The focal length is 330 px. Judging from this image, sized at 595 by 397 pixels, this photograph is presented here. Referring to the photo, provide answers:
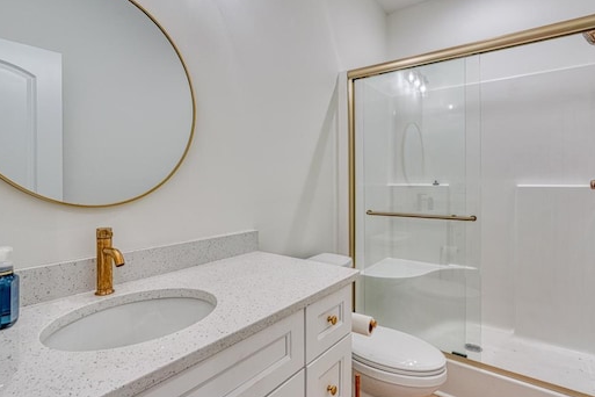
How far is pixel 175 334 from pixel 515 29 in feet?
9.04

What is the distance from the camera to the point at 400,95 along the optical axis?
2180 mm

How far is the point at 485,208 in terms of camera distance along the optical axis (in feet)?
7.90

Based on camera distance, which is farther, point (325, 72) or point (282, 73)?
point (325, 72)

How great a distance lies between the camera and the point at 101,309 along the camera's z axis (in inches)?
34.8

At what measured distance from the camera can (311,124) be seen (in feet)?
6.32

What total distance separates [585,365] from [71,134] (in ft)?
9.04

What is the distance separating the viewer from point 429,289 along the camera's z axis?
212 cm

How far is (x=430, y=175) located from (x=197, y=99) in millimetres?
1539

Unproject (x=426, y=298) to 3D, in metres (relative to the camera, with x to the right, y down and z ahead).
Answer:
(0.80, 0.61, 2.11)

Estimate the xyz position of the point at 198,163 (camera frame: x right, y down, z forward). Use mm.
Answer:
(-382, -140, 1274)

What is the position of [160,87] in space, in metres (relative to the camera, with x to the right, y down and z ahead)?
(-0.48, -0.39, 1.14)

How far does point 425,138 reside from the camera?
218 centimetres

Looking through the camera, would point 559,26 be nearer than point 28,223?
No

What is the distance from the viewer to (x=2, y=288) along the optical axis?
0.71 metres

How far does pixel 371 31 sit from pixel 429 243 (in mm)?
1638

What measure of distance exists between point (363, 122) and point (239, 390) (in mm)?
1797

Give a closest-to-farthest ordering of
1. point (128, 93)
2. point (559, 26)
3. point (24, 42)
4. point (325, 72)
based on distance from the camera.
1. point (24, 42)
2. point (128, 93)
3. point (559, 26)
4. point (325, 72)

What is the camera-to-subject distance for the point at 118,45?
3.37 ft

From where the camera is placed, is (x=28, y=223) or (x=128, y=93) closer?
(x=28, y=223)

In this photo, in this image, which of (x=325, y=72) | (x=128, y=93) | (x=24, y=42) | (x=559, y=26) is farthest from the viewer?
(x=325, y=72)

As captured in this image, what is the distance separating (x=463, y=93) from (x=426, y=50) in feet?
2.61

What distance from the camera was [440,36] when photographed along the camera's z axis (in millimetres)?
2553
